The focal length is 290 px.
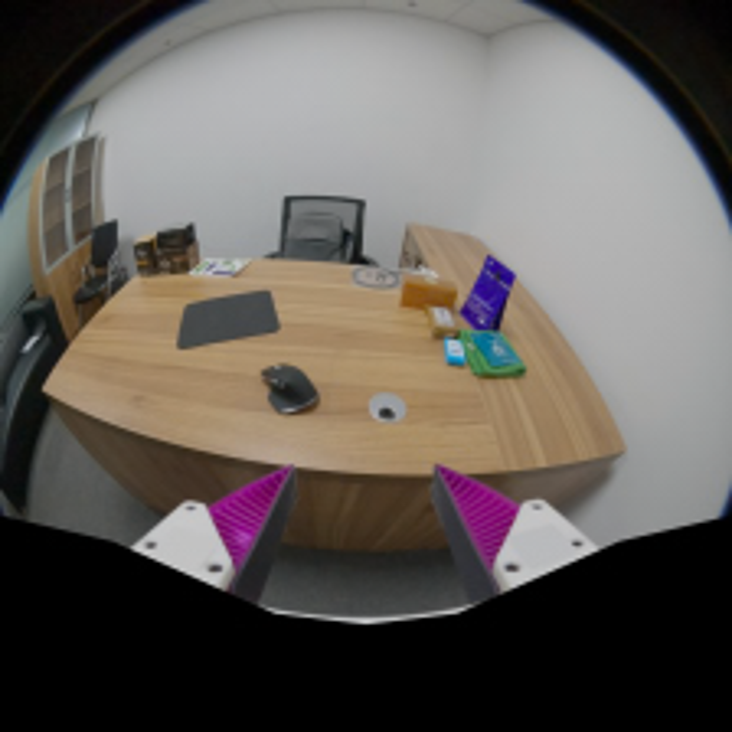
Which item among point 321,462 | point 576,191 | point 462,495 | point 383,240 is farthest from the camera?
point 383,240

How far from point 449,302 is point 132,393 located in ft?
2.711

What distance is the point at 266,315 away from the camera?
0.677 m

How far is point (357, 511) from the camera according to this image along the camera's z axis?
55.8 cm

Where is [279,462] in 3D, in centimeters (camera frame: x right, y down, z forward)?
(-13.3, 14.9, 40.6)

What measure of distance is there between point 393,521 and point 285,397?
1.319 feet

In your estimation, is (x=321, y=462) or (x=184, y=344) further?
(x=184, y=344)

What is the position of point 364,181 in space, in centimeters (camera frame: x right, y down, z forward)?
(-1.4, -125.6, 167.1)

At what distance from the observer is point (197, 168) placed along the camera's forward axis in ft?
4.814

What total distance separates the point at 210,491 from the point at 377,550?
688mm

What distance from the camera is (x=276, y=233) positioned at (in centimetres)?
191.6

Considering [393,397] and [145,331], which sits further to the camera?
[145,331]

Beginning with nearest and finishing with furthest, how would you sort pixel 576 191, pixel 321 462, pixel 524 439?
pixel 321 462, pixel 524 439, pixel 576 191

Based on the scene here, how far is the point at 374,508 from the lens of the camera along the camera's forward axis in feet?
1.765

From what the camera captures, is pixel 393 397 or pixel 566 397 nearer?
pixel 393 397

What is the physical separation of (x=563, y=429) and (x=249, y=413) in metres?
0.656

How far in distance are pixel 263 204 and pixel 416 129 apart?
1216 millimetres

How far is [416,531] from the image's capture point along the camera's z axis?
0.705 m

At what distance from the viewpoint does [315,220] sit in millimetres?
1222

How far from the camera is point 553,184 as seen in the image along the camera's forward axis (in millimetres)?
813

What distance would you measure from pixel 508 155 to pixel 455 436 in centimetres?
157.4

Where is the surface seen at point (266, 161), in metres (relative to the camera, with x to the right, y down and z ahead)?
(-0.700, -1.419, 1.528)

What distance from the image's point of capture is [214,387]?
492 millimetres
